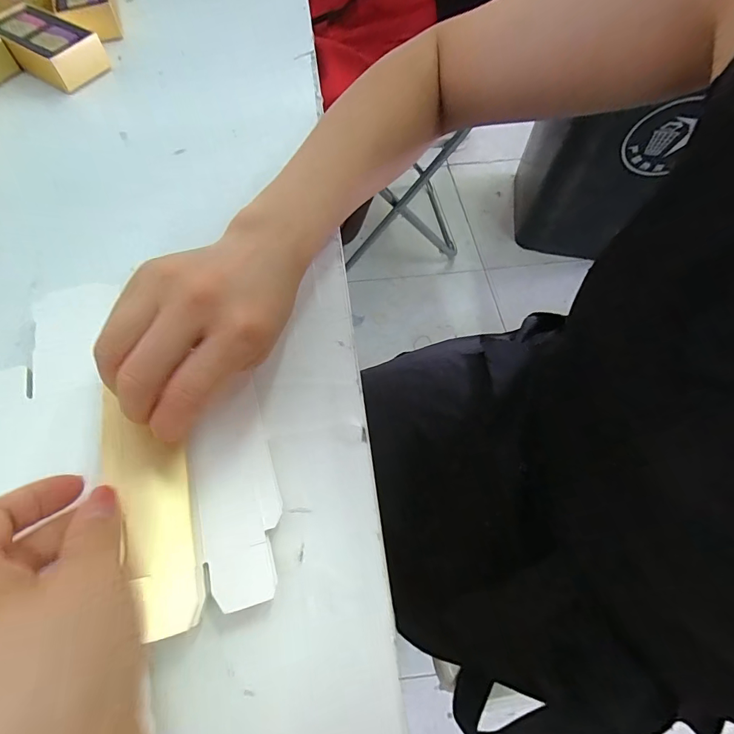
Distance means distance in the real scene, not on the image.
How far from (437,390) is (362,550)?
0.226m

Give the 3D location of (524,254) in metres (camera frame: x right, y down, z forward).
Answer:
(0.453, -0.329, 1.226)

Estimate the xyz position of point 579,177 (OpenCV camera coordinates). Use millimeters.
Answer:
(499, -453, 1004)

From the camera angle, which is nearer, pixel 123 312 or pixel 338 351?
pixel 123 312

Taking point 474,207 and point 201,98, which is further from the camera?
point 474,207

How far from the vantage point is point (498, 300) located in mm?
1159

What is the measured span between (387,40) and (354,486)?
2.518ft

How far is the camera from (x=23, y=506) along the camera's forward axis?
0.168 m

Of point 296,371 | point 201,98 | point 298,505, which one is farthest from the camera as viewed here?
point 201,98

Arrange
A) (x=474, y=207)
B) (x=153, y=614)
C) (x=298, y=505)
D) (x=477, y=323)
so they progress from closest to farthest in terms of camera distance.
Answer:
(x=153, y=614) < (x=298, y=505) < (x=477, y=323) < (x=474, y=207)

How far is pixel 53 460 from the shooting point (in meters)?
0.209

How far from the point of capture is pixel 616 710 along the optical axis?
319mm

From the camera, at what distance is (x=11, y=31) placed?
352mm

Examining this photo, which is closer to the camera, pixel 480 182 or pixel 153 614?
pixel 153 614

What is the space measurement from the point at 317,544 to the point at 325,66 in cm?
76.9

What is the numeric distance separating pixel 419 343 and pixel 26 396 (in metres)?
0.931

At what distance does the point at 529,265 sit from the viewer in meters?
1.212

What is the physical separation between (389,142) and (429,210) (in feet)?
2.880

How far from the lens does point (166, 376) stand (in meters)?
0.172

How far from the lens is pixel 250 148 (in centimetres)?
52.3

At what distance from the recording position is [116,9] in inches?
15.73

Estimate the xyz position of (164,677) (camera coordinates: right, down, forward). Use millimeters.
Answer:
(-87, 133, 176)

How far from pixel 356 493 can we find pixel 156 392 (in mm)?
114
